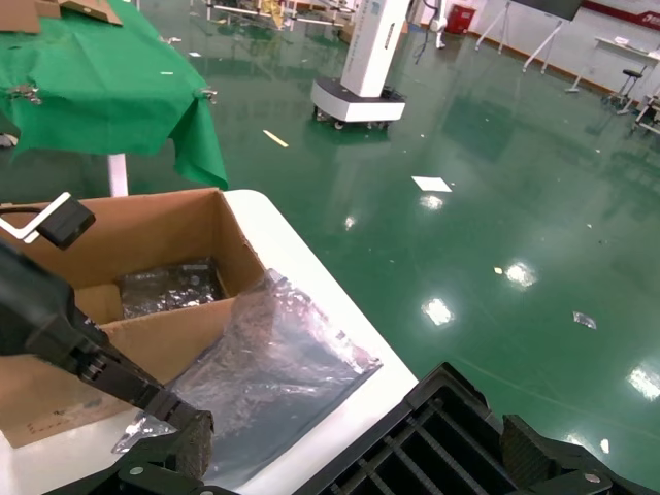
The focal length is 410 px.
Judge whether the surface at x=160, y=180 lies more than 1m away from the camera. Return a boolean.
True

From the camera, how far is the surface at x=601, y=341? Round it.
2.0m

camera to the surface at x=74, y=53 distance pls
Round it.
1.3m

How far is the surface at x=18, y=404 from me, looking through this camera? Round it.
0.4m

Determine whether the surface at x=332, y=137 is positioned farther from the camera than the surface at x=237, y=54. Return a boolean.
False

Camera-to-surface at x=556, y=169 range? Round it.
3.6m

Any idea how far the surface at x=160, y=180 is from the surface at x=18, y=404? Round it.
1.9m

